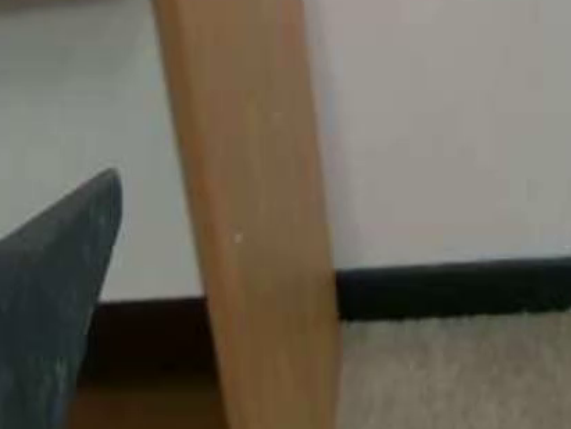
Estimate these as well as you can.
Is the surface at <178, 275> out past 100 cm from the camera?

no

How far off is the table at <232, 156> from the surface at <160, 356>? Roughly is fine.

35 cm

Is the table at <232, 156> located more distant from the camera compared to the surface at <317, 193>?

no

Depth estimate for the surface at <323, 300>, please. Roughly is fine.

69 cm

